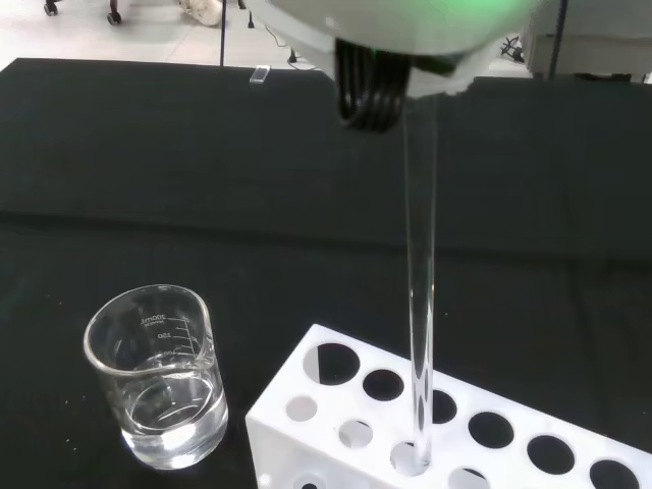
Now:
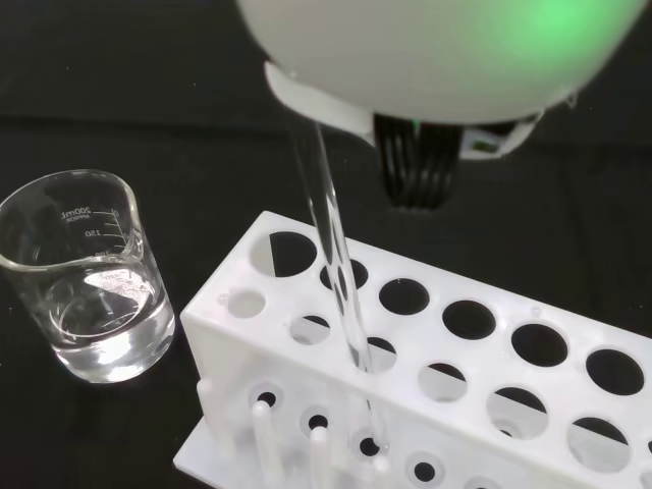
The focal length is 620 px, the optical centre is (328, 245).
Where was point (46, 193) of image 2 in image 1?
[133, 300]
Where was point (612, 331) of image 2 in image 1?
[613, 444]
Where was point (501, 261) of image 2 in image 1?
[518, 365]
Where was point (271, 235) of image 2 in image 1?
[319, 346]
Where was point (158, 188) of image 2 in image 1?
[212, 287]
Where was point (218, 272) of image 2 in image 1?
[276, 379]
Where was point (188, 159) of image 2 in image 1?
[238, 260]
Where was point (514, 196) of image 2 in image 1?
[530, 304]
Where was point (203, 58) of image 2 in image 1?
[250, 167]
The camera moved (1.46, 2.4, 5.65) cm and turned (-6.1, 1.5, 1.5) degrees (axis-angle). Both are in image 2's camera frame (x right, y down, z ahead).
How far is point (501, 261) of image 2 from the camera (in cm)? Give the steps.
Match in image 1: (518, 365)
Lens distortion: small
Corrected for the turn = (518, 365) rotated by (6.1, -1.5, -1.5) degrees = (500, 292)
Parallax in y = 292 − 261 = 31 px
Pixels from centre = 292 − 245 = 47 px
Depth = (focal length × move down − pixels from centre × move ahead) ÷ parallax = (620 × 2.4 − 47 × 5.65) ÷ 31 = (1488 − 265.55) ÷ 31 = 1222.45 ÷ 31 = 39.4 cm
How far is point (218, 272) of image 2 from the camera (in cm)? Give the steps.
Match in image 1: (276, 379)
Lens distortion: small
Corrected for the turn = (276, 379) rotated by (6.1, -1.5, -1.5) degrees = (263, 313)
Parallax in x = 263 − 218 = 45 px
Pixels from centre = 263 − 328 = -65 px
Depth = (focal length × move right − pixels from centre × move ahead) ÷ parallax = (620 × 1.46 − (-65) × 5.65) ÷ 45 = (905.2 − (-367.25)) ÷ 45 = 1272.45 ÷ 45 = 28.3 cm
